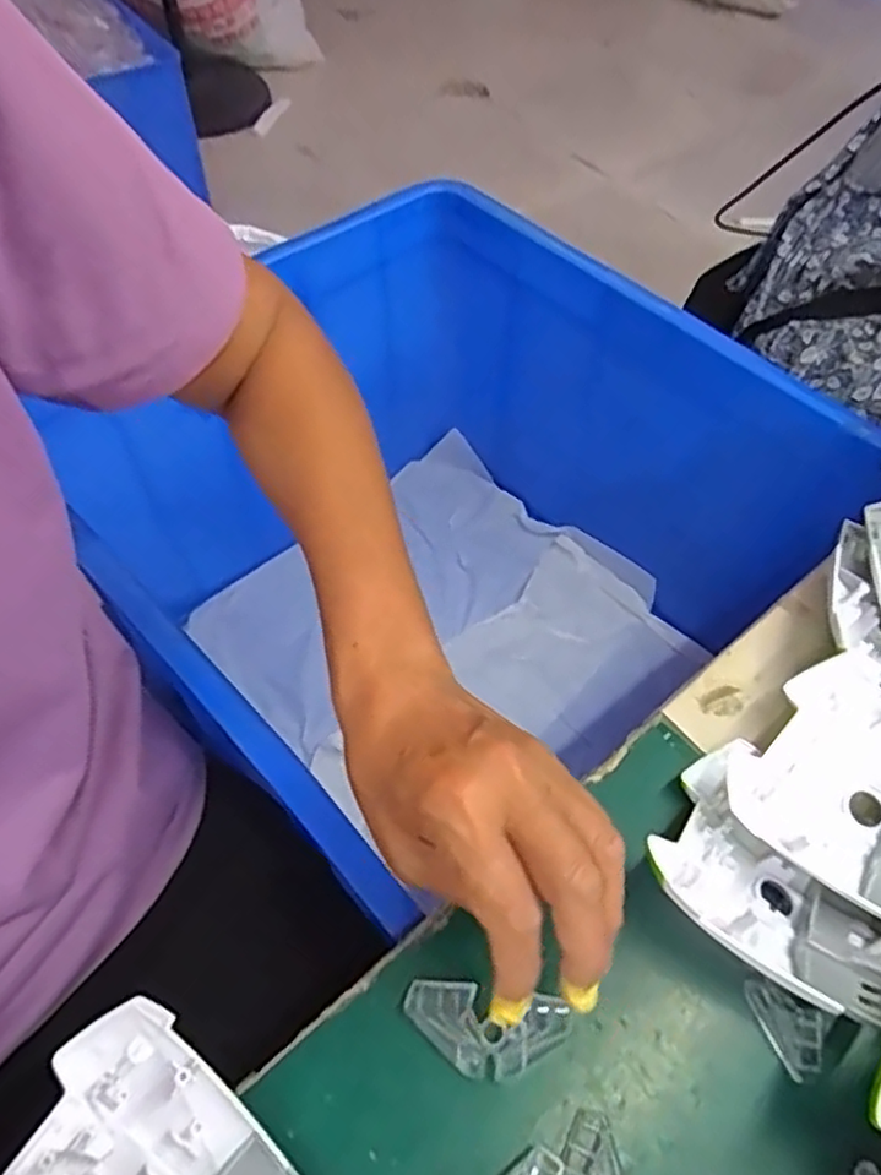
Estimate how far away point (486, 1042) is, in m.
0.285
